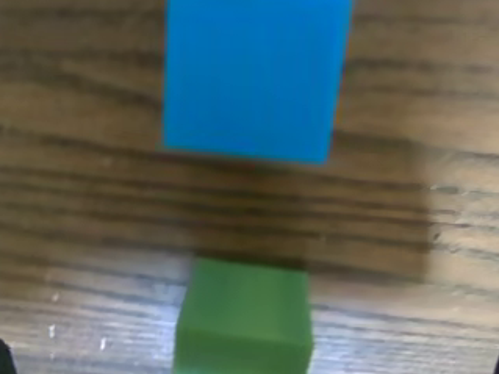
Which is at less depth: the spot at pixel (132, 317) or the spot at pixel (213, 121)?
The spot at pixel (213, 121)
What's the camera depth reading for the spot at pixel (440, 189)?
11.0 centimeters
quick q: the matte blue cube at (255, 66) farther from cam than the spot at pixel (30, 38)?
No
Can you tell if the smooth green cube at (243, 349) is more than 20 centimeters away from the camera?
No
